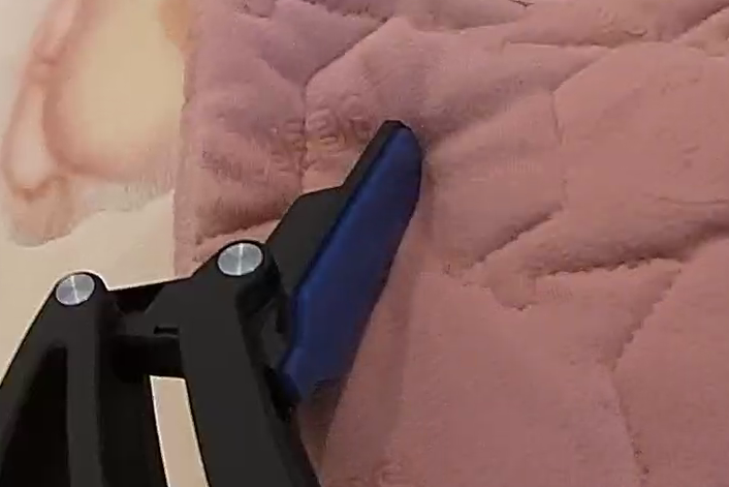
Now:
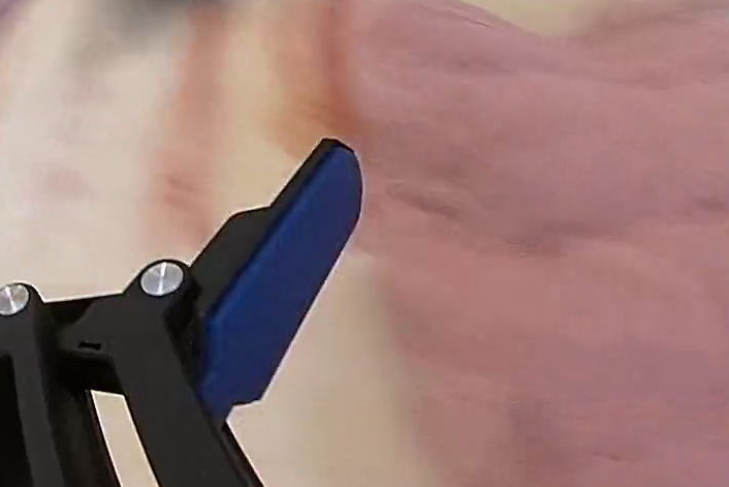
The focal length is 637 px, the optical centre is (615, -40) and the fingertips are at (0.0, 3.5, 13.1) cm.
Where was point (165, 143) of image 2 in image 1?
[46, 11]
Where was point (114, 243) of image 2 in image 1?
out of view
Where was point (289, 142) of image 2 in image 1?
[174, 20]
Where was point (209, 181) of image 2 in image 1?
[74, 56]
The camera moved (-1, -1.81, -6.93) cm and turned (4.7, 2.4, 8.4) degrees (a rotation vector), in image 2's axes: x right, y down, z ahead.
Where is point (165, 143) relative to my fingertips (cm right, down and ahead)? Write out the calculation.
Match in image 1: (46, 11)
Lens distortion: too large to triangulate
Depth ≈ 22.6 cm
Right of the camera ≈ -20.4 cm
Down from the camera ≈ 8.3 cm
From the fingertips = (right, down, depth) - fingertips = (-20.4, 8.3, 22.6) - (0.0, 3.5, 13.1) = (-20.4, 4.8, 9.5) cm
If I closed now, would that point be between the fingertips? no
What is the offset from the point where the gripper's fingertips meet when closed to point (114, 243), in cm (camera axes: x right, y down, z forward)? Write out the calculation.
Match in image 1: out of view, so can't triangulate
Depth ≈ 18.0 cm
Right of the camera ≈ -20.6 cm
Down from the camera ≈ 11.7 cm
From the fingertips = (right, down, depth) - fingertips = (-20.6, 11.7, 18.0) - (0.0, 3.5, 13.1) = (-20.6, 8.2, 4.9) cm
If I closed now, would that point be between the fingertips? no
